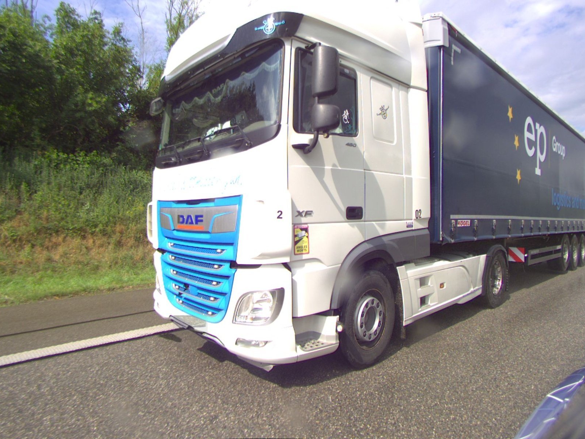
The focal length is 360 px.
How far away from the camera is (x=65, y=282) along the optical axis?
25.1 ft

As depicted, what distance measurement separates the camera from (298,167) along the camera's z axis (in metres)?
3.09

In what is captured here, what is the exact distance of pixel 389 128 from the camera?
3.99 metres

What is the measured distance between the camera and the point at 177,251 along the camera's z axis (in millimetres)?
4467

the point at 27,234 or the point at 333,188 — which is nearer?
the point at 333,188

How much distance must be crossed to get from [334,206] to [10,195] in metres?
10.5

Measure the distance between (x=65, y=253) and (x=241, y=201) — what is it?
8.33 meters

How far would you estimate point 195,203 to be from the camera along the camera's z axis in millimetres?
4145

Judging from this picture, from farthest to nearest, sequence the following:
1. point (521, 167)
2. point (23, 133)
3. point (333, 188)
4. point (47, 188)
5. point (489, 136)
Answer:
point (23, 133) → point (47, 188) → point (521, 167) → point (489, 136) → point (333, 188)

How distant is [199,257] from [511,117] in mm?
5704

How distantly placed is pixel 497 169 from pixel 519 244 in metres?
2.56

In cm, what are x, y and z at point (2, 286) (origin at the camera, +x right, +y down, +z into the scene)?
(-617, 137, 733)

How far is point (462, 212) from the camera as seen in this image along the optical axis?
520cm

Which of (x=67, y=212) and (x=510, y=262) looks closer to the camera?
(x=510, y=262)

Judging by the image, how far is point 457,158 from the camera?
504 cm

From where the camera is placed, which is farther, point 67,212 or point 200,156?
point 67,212

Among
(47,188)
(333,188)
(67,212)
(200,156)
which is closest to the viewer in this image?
(333,188)

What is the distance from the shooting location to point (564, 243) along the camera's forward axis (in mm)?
10193

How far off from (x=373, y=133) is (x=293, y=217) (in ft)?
4.57

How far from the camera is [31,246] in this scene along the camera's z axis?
9146 mm

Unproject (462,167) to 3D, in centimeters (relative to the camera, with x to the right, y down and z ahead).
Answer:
(236, -70, 523)

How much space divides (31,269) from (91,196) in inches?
141

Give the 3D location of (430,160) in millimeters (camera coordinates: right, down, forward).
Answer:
(1674, -700, 4561)
